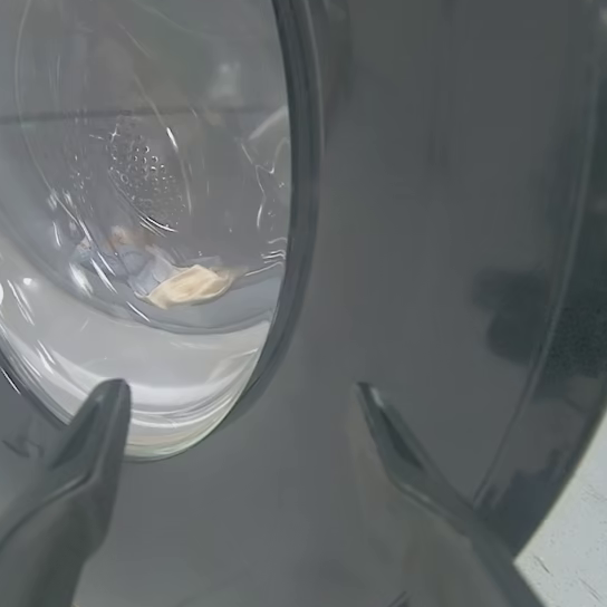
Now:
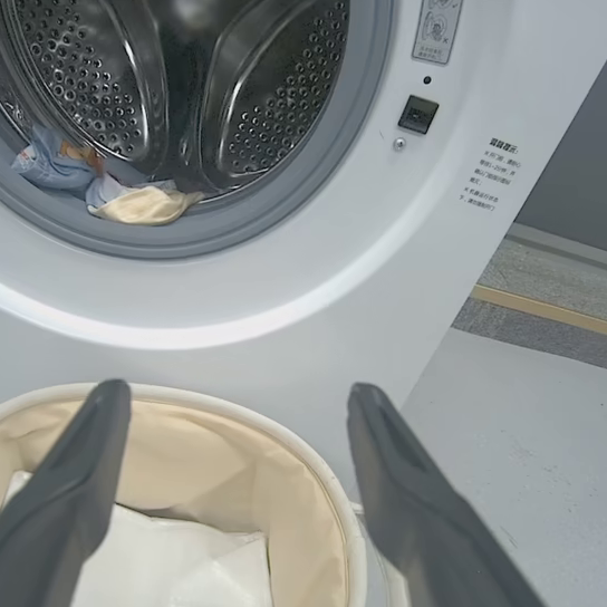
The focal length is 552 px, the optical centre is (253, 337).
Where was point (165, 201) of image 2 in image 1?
[213, 278]
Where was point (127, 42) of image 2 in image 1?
[169, 129]
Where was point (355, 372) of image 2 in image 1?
hidden
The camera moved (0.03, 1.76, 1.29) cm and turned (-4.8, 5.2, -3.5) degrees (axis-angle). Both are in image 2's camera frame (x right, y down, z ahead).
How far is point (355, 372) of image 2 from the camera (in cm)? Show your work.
In image 1: hidden, so can't triangulate
Depth by eye ~ 48.3 cm
